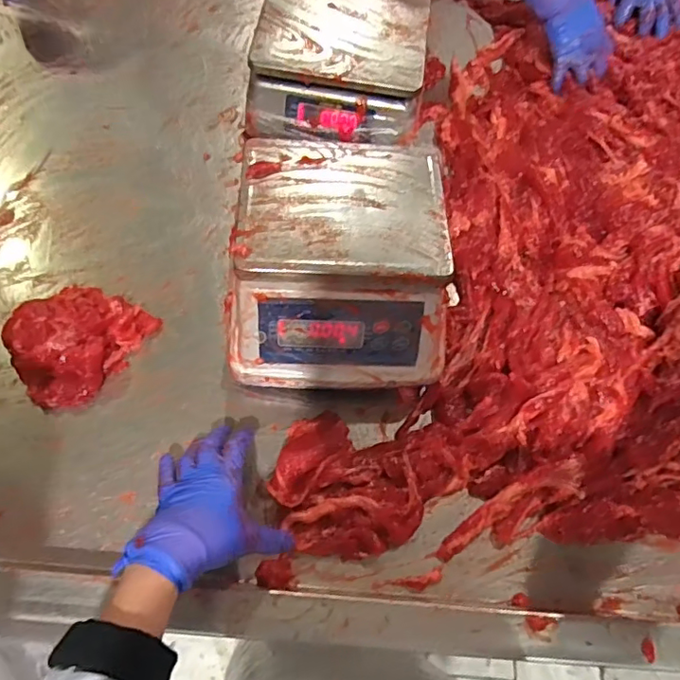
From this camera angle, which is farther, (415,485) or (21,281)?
(21,281)

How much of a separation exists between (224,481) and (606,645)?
1.191 feet

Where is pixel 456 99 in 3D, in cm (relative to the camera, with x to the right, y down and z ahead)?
(17.6, -36.5, 81.8)

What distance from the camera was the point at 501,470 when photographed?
0.566 metres

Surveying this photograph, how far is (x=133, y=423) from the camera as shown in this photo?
571 millimetres

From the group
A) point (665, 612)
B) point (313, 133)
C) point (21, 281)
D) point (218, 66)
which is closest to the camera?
point (665, 612)

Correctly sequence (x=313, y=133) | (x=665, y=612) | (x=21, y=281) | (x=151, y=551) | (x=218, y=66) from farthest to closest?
(x=218, y=66) > (x=313, y=133) > (x=21, y=281) > (x=665, y=612) > (x=151, y=551)

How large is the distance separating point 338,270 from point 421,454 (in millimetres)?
214

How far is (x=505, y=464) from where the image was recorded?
583 mm

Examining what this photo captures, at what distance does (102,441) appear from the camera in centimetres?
55.5

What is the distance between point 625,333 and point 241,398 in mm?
429

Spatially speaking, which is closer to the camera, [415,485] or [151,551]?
[151,551]

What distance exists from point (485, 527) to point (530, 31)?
76.7cm

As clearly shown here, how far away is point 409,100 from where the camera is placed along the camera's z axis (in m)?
0.698

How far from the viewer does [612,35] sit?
2.612 ft

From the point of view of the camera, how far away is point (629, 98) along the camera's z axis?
2.499 feet

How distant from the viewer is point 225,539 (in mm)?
418

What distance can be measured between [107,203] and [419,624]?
2.018ft

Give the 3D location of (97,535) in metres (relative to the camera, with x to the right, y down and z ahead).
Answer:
(-0.235, 0.189, 0.520)

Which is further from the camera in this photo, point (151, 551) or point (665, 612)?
point (665, 612)

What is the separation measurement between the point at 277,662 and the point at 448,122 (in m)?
0.754

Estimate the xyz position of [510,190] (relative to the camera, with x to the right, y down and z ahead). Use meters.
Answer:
(0.219, -0.192, 0.695)

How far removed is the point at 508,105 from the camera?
2.538 feet
